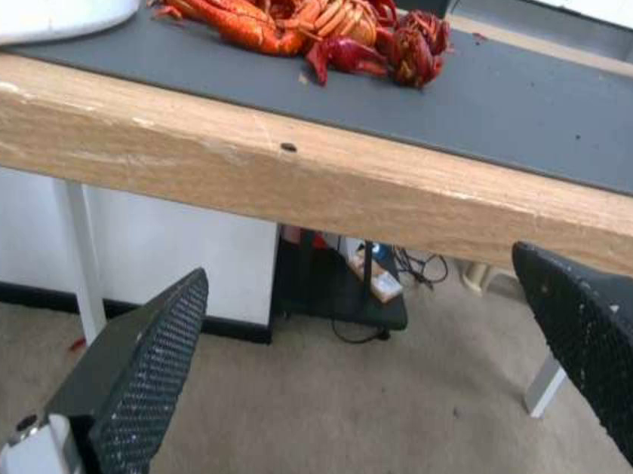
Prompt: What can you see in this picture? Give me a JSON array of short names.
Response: ["table", "red and orange shellfish pieces", "white object at the table's edge", "black gripper fingers", "dark low stand", "cables", "white panel", "carpeted floor"]

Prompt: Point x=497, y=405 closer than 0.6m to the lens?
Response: No

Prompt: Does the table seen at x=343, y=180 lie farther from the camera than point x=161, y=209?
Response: No

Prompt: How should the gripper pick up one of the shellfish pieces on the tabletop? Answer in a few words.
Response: Gently, without crushing the shell.

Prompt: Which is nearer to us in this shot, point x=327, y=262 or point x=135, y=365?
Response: Point x=135, y=365

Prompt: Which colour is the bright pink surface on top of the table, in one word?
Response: Grey

